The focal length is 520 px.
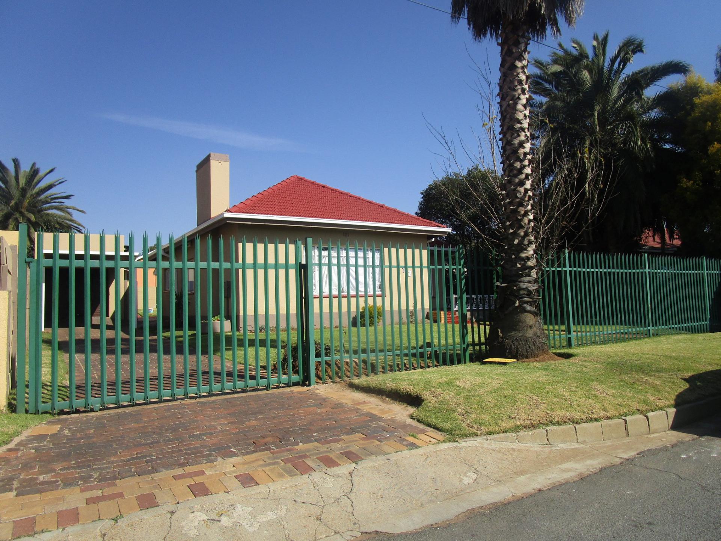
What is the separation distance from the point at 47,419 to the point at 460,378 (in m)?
4.97

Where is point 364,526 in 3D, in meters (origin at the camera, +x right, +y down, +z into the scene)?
(0.02, 1.77, 3.58)

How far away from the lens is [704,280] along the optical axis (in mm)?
15273

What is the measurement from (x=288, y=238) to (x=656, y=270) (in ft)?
34.8

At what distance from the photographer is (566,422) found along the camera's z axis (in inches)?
217

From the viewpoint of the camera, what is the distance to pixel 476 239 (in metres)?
16.8

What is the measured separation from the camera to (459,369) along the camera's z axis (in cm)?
809

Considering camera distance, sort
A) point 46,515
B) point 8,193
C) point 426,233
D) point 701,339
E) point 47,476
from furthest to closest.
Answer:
point 8,193 → point 426,233 → point 701,339 → point 47,476 → point 46,515

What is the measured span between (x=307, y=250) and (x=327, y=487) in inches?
160

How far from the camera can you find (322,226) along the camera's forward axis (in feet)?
54.1

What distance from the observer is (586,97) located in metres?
20.4

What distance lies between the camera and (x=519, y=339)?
8.75m

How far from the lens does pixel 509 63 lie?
30.3 feet

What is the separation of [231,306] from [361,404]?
2.16 meters

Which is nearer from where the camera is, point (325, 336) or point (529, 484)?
point (529, 484)

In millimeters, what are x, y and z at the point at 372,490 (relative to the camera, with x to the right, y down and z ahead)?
(92, 1720, 4059)

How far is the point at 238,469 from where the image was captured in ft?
14.3

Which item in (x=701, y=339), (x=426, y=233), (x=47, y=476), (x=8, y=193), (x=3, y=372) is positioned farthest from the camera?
(x=8, y=193)

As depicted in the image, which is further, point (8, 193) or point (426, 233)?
point (8, 193)

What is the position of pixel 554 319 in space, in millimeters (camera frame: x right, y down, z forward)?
(4444, 1121, 11883)

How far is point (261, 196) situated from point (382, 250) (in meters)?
9.38

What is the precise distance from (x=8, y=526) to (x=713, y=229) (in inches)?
874

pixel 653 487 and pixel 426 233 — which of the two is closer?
pixel 653 487
